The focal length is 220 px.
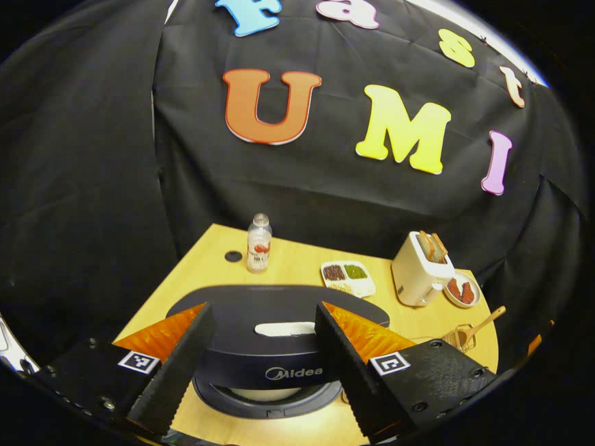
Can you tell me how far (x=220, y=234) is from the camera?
2.265 feet

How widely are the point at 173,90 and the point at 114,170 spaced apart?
14.89 inches

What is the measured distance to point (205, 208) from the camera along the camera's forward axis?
2.573 feet

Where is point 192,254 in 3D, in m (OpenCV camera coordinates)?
(-0.306, 0.108, 0.579)

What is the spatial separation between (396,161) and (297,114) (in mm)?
366

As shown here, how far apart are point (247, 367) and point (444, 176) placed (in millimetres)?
836

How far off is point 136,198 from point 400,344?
2.818 ft

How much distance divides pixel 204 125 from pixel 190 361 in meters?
0.753

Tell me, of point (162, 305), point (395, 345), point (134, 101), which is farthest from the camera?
point (134, 101)

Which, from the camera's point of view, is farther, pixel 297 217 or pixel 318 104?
pixel 297 217

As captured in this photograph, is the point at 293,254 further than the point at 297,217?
No

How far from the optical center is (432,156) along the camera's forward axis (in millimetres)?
624

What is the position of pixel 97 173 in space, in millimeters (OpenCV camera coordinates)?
(-624, -177, 450)

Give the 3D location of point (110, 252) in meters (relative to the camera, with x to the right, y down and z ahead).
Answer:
(-0.689, 0.134, 0.585)

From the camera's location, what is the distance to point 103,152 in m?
0.443

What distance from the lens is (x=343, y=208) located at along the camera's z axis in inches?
28.71

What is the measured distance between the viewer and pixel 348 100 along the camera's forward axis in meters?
0.573

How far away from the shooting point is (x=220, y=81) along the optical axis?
551 mm

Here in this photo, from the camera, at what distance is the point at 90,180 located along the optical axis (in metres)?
0.434

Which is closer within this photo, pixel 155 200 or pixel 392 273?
pixel 392 273

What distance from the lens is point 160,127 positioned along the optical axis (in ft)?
1.982

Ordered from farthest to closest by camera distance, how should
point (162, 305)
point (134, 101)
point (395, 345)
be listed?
1. point (134, 101)
2. point (162, 305)
3. point (395, 345)

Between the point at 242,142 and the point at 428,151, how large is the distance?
64.1 cm
